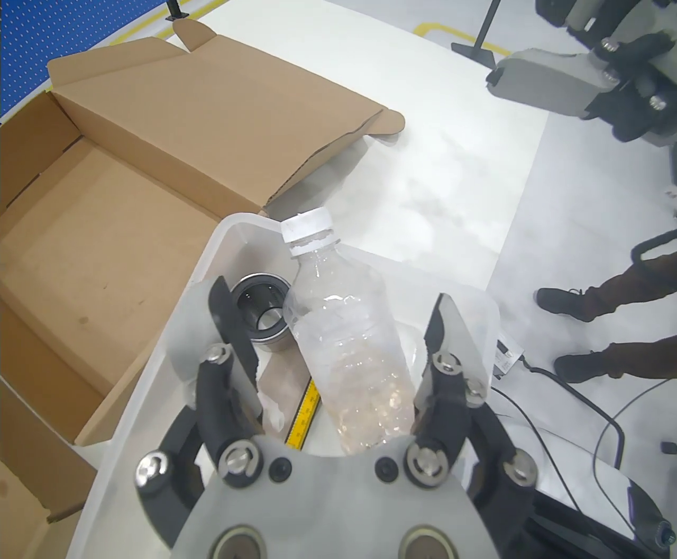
Is pixel [61, 236] out past 7 in from the camera? Return a boolean. Answer: True
Tell me if pixel [374, 190] is beyond 30 in from the camera. Return a boolean. Answer: False
What distance separates pixel [549, 53] from the camera? Use inches. Answer: 3.8 in
